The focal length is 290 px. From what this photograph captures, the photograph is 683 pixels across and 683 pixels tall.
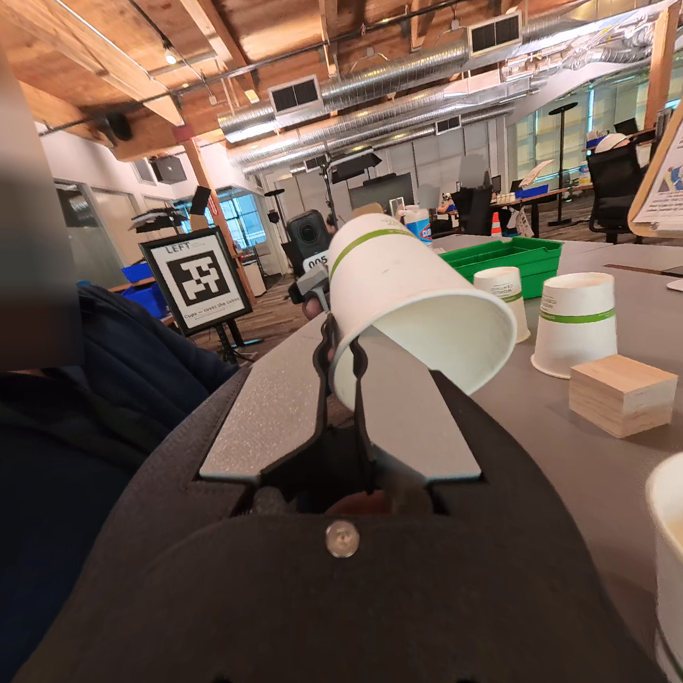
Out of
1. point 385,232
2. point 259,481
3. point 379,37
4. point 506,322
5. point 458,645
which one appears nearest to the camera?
point 458,645

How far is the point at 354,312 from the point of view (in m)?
0.122

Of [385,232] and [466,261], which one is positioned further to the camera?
[466,261]

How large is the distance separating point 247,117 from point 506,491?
17.104 ft

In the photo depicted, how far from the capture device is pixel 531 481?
0.063 m

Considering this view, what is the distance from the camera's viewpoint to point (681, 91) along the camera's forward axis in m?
4.707

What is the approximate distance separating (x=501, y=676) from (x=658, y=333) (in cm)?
53.4

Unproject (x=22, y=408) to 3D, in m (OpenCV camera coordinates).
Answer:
(-0.251, 0.053, 0.226)

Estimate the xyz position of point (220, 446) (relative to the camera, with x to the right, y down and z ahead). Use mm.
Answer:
(-30, 25, 70)

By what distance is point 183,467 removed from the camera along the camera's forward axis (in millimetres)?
65

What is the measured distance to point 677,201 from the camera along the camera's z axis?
436mm

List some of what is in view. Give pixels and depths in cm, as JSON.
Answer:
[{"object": "framed marker sign", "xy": [196, 277], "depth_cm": 94.2}, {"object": "grey worktable", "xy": [591, 462], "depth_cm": 24.4}, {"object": "green tray", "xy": [517, 258], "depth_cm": 56.4}]

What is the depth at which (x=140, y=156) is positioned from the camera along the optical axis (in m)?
4.453

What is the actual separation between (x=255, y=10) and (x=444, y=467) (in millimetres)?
4762

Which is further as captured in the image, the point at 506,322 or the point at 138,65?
the point at 138,65

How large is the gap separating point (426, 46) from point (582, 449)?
20.171ft

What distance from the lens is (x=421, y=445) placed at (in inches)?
2.77

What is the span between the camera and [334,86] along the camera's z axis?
392.8 centimetres
